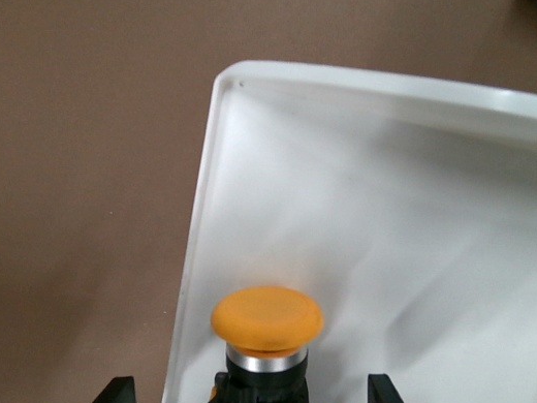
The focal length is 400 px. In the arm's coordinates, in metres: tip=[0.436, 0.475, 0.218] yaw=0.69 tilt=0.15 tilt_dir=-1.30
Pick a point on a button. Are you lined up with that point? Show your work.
Button: pixel (266, 351)
Where the gripper would land: (251, 382)
Gap right in the image ≈ 0.007 m
Gap up in the image ≈ 0.018 m
Image right, in the arm's axes = (cos(yaw), sin(yaw)) = (cos(0.69), sin(0.69)) = (0.771, 0.637)
Image up, in the arm's axes = (-sin(yaw), cos(yaw)) = (-0.637, 0.771)
Move = gap right × image right + gap up × image up = 0.007 × (0.771, 0.637) + 0.018 × (-0.637, 0.771) = (-0.006, 0.018) m
New position = tip + move = (0.436, 0.475) + (-0.006, 0.018) = (0.430, 0.493) m
Length of the move = √((-0.006)² + 0.018²) = 0.019 m
Lined up (within 0.02 m)? 0.019 < 0.02, so yes
